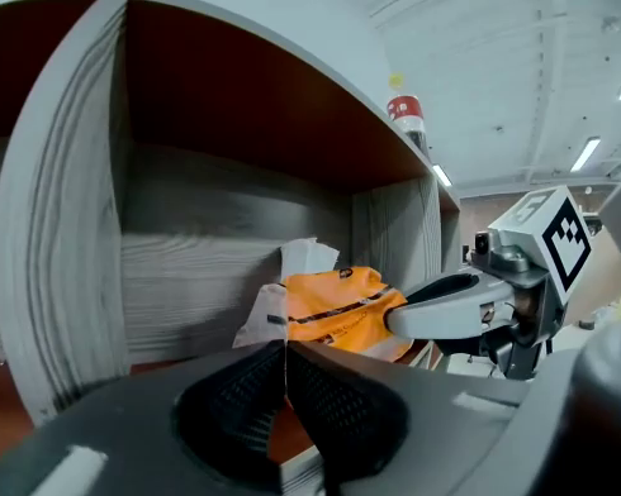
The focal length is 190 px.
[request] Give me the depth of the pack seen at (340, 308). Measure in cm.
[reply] It's 14.5 centimetres away.
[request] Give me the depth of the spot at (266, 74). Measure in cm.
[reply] It's 8.1 centimetres away.
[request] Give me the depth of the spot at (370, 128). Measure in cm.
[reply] It's 13.5 centimetres away.
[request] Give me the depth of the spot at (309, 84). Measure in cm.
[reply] It's 9.1 centimetres away.
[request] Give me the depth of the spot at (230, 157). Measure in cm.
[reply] It's 17.4 centimetres away.
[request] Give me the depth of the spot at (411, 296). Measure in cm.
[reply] It's 17.3 centimetres away.
